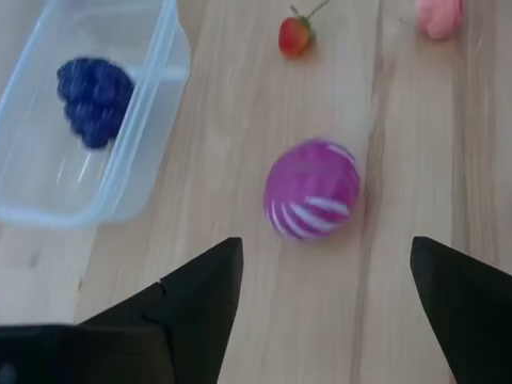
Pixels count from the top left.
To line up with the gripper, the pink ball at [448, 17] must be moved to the left in this image.
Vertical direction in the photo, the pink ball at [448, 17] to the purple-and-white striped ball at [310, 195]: down.
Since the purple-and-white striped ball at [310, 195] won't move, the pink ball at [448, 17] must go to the left in the image to meet it.
